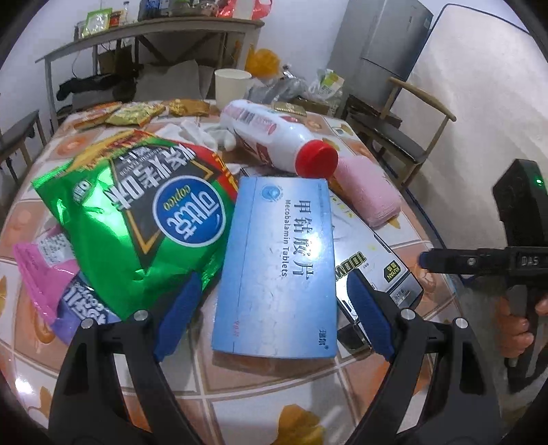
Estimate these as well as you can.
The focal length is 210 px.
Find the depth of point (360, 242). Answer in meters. About 0.177 m
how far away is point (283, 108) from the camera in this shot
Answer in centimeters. About 40.5 cm
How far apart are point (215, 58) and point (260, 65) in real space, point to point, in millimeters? About 375 mm
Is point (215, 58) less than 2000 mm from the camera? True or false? True
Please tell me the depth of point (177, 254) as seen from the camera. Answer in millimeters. About 128 mm
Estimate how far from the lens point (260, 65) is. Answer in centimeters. About 137.4 cm
